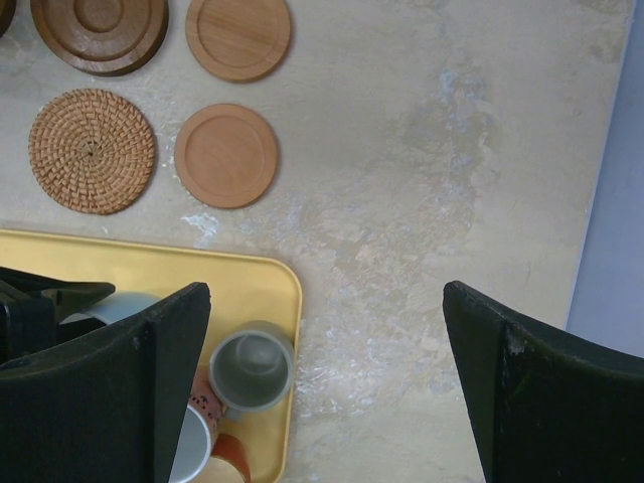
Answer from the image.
As seen in the photo, which lies farther from the camera: the surface at x=376, y=460 or the surface at x=626, y=351? Reply in plain English.
=> The surface at x=376, y=460, it's more distant.
Tell me the distance from the camera to the surface at x=534, y=118. (Unit: millimeters) Reply in plain English.
=> About 357 mm.
Is the surface at x=380, y=295 nearer than 640 mm to the camera or not?
=> Yep.
the depth at the surface at x=431, y=404? (Unit: millimeters) Reply in plain English.
=> About 375 mm.
How far away from the viewer does the surface at x=595, y=230 sit? (Unit: millimeters) Reply in plain English.
=> It's roughly 368 mm from the lens.
Tell me the distance from the camera to the surface at x=473, y=460. (Unit: millimeters) Reply in plain English.
=> 381 mm or so.
